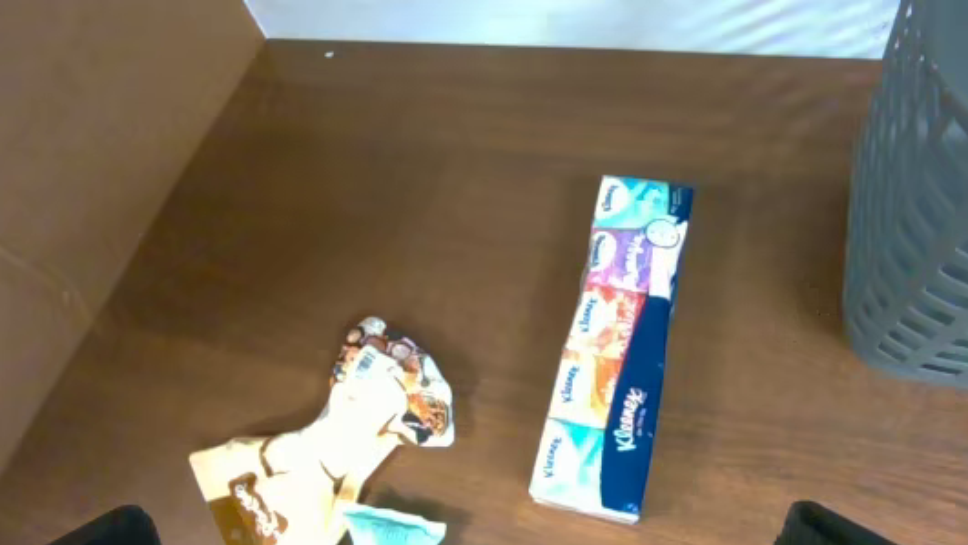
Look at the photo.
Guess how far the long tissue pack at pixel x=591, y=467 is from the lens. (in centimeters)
about 39.4 cm
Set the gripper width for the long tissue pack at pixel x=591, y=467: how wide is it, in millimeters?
about 70 mm
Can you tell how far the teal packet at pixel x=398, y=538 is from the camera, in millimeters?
about 429 mm
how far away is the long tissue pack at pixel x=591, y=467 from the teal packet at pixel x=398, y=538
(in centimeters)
about 15.1 cm
